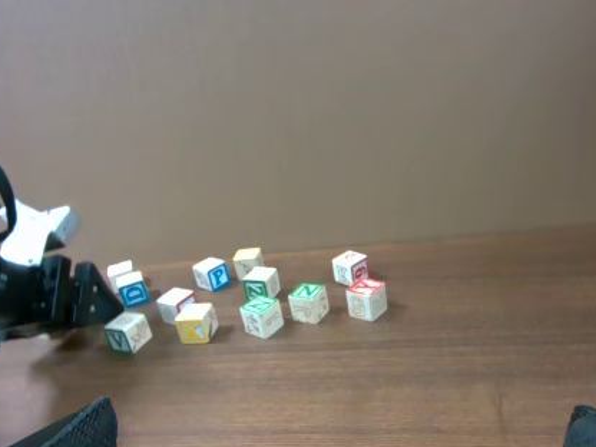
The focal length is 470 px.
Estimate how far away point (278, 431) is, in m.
0.35
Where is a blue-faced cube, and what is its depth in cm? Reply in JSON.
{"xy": [209, 271], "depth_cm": 56.6}
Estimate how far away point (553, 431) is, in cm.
31.3
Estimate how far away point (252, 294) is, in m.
0.53
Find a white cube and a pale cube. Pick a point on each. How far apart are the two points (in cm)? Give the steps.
White cube: pixel (126, 330), depth ≈ 46.4 cm
Pale cube: pixel (308, 300), depth ≈ 46.8 cm
Gap in the image plane ≈ 18.5 cm
Depth gap = 46.8 - 46.4 = 0.4 cm
Distance = √(gap in the image plane² + depth gap²) = √(18.5² + 0.4²) = 18.5 cm
